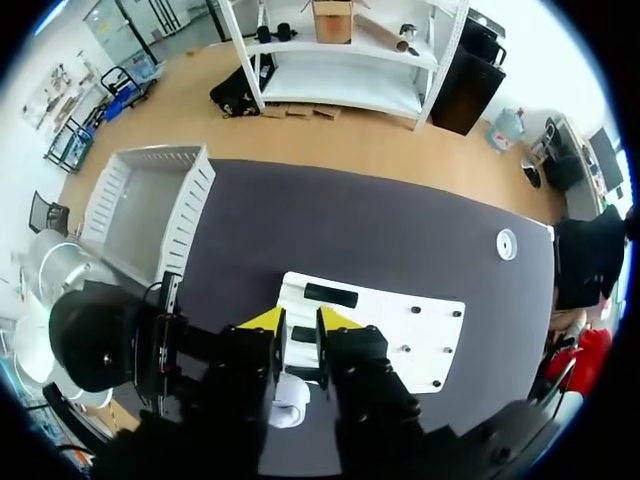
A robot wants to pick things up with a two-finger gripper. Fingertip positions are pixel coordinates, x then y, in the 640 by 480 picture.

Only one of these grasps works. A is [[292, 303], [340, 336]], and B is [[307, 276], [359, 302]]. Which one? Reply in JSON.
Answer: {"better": "B", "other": "misses"}

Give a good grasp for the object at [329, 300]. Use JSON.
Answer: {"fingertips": [[326, 310], [333, 279]]}

